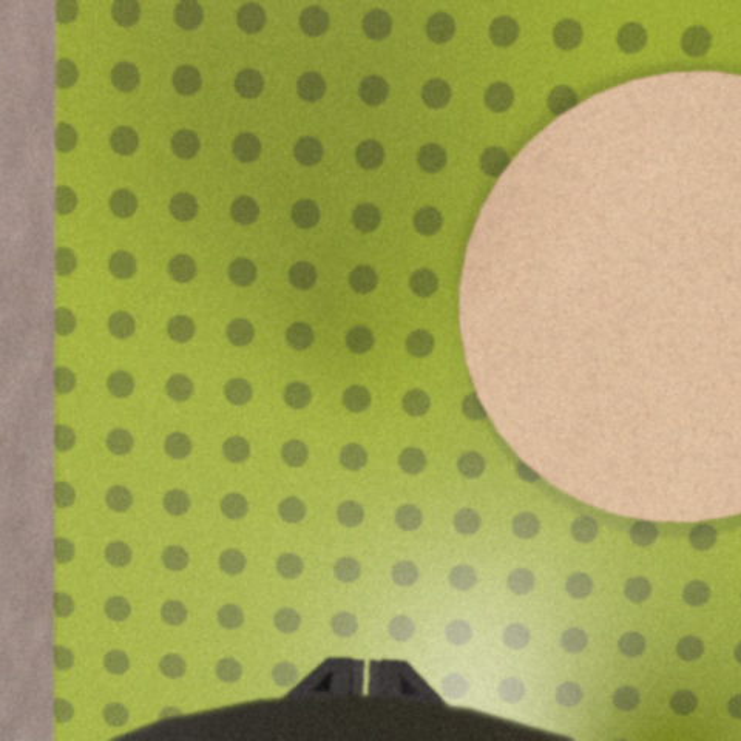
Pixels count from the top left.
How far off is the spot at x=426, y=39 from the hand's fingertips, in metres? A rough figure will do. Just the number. 0.14
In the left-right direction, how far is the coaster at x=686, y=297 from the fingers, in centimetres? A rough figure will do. 7 to the right
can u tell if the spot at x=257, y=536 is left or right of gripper left
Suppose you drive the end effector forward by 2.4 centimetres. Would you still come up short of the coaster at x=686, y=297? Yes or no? yes
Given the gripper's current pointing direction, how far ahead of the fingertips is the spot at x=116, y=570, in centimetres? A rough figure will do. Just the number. 6
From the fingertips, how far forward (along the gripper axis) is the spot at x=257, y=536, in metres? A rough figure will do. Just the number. 0.06
